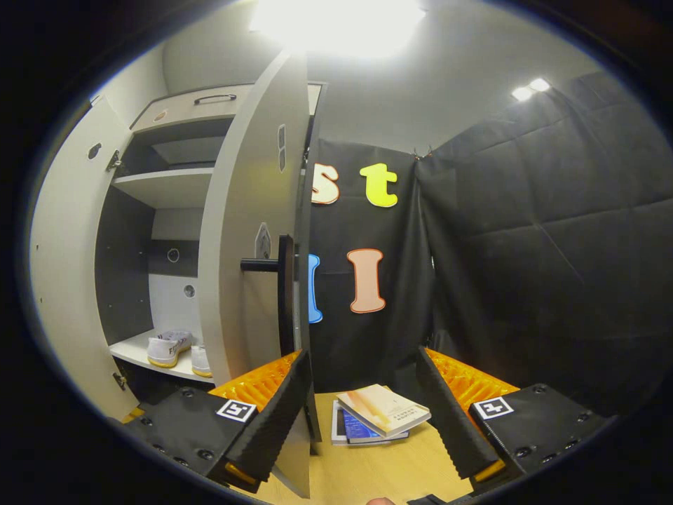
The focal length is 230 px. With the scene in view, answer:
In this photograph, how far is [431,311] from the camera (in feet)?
3.029

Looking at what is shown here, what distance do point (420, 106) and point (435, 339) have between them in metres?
1.504

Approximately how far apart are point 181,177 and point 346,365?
91.7 cm

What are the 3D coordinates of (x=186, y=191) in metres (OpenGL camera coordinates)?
(-0.376, 0.170, -0.446)

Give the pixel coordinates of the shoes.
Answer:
[169, 348]

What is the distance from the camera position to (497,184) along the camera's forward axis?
23.94 inches

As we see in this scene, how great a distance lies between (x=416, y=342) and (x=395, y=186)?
85.3 centimetres

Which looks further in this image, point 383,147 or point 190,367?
point 383,147

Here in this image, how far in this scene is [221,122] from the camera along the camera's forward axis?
15.13 inches

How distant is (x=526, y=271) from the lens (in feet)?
1.602

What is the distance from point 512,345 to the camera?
499 mm

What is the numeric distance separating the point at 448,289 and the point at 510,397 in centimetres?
89.3

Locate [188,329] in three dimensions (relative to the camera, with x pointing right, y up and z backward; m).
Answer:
(-0.462, -0.256, -0.536)

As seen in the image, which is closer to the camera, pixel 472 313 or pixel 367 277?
pixel 472 313

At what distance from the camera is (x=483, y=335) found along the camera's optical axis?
0.637 meters

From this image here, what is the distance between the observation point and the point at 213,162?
54.8cm

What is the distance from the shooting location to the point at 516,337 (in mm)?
493

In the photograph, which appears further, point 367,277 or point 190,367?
point 367,277
